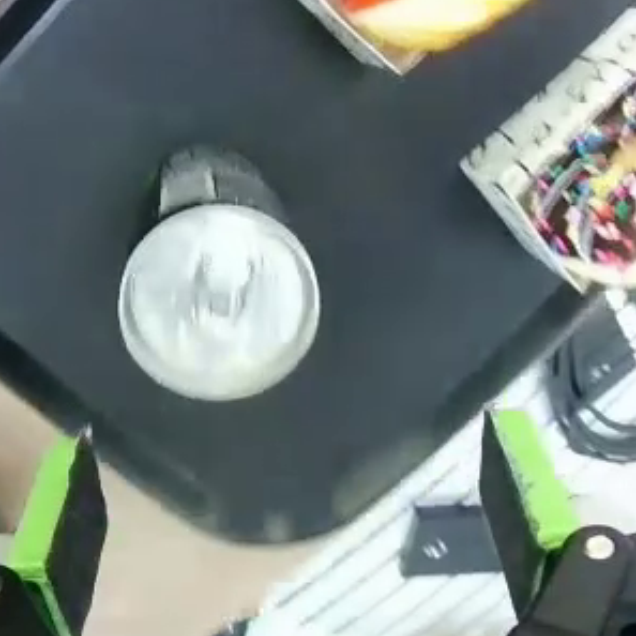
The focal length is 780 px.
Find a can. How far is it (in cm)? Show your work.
Position in the image: (217, 285)
Endpoints: (134, 248), (317, 314)
Apparent size = √((317 - 134)² + (314 - 248)²) = 195 px
Actual size ≈ 5.0 cm
Distance from the camera = focal length · actual size / apparent size = 780 · 5.0 / 195 = 20.0 cm
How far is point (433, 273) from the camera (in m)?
0.32
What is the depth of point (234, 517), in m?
0.35
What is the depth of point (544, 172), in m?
0.27
